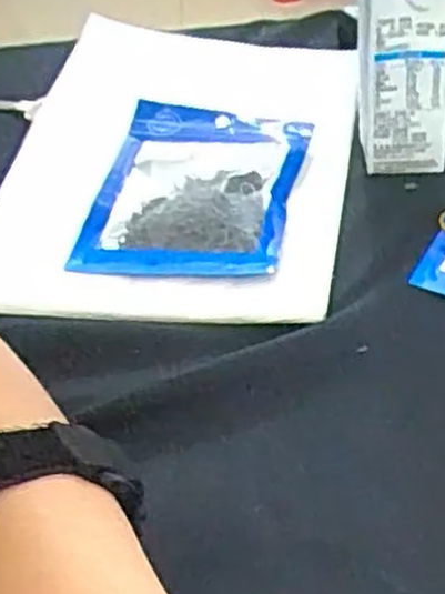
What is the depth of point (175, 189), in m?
0.425
